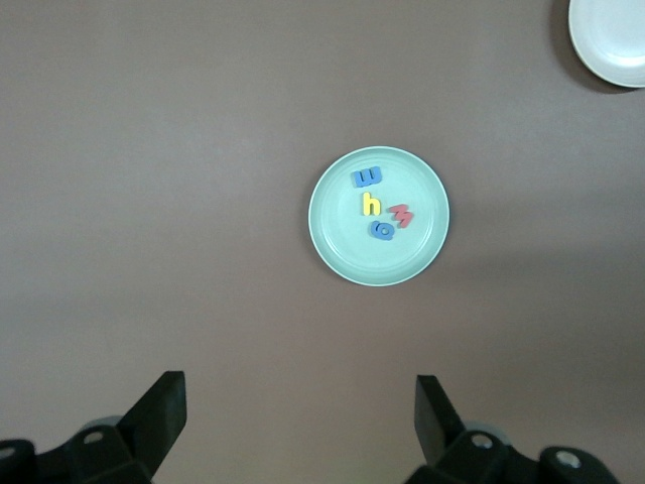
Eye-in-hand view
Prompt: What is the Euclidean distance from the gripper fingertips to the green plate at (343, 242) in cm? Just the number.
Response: 42.7

